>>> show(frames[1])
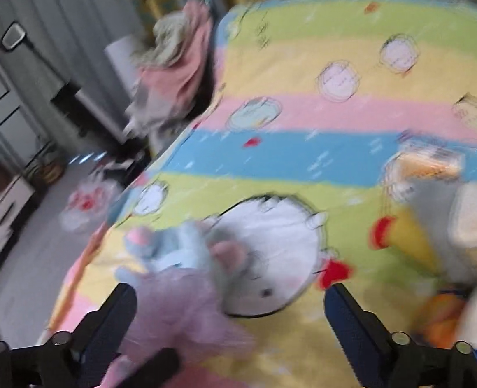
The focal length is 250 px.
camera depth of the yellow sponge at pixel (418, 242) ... 16.9 centimeters
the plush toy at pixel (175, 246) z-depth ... 21.0 centimeters
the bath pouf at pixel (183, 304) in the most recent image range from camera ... 14.9 centimeters
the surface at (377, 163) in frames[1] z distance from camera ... 28.7 centimeters
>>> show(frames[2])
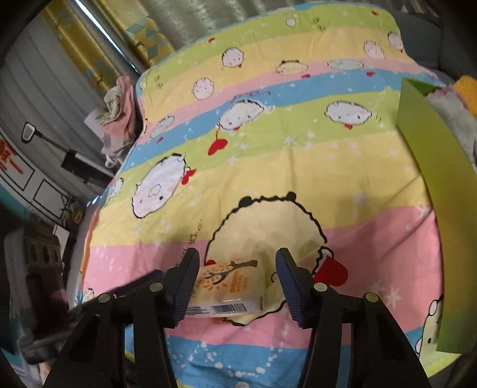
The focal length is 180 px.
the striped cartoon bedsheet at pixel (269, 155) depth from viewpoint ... 24.5 centimeters
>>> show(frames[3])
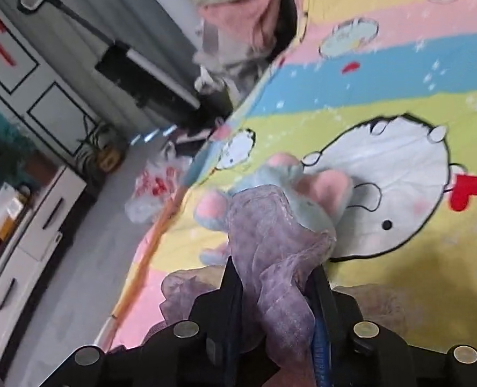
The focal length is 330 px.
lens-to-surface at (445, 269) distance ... 17.4 centimeters
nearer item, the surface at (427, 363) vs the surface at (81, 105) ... The surface at (427, 363)
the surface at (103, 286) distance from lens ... 136.3 centimeters
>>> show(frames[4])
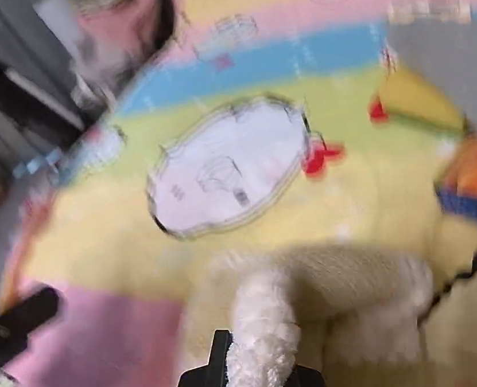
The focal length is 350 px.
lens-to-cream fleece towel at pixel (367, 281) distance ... 14.2 centimeters
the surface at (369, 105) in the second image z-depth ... 21.1 centimeters
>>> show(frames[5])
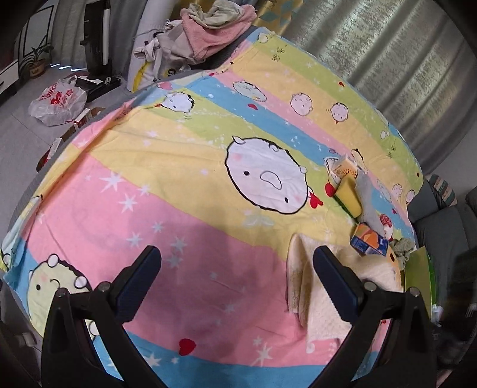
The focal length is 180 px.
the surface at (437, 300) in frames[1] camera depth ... 14.2 centimeters
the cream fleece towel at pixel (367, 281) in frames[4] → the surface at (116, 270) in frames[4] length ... 20.0 centimeters
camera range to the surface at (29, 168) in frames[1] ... 155.8 centimeters
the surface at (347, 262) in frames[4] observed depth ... 14.5 centimeters
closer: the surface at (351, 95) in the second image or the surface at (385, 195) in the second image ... The surface at (385, 195) in the second image
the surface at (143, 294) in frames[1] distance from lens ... 14.8 centimeters
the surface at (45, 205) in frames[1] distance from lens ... 152.6 centimeters
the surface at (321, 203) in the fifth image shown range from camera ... 28.6 centimeters
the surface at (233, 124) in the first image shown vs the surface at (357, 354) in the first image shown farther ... The surface at (233, 124) in the first image shown
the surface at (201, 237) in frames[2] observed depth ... 22.2 centimeters
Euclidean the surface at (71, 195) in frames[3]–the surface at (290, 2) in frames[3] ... 179.8 centimeters
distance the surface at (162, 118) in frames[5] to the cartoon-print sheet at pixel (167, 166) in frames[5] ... 9.2 centimeters
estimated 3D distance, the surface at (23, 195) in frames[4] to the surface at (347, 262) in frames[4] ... 194.5 centimeters
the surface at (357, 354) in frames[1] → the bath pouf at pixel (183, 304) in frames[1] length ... 11.1 centimeters
